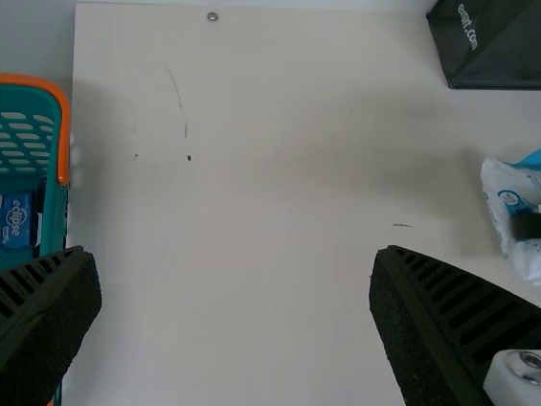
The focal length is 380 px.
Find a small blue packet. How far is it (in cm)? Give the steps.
Pixel: (17, 203)
Edges: (1, 221), (31, 221)
Size in the image = 31 - 1 = 30 px
Real size ≈ 3.9 cm
Distance = focal length * real size / size in the image = 380 * 3.9 / 30 = 49.4 cm
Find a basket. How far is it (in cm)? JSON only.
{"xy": [11, 117], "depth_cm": 41.4}
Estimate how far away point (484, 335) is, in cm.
7.6
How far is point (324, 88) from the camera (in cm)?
47.6
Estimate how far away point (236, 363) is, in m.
0.36
